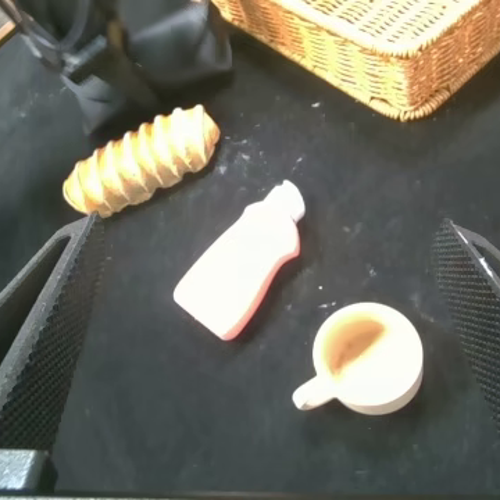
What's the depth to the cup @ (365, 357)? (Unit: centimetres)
27.1 centimetres

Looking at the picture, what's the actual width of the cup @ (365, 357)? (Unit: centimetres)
5.7 centimetres

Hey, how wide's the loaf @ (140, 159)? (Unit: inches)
2.1 inches

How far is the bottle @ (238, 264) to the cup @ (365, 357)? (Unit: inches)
3.9 inches

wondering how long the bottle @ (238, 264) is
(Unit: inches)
4.4 inches

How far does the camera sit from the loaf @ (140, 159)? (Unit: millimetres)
378 millimetres

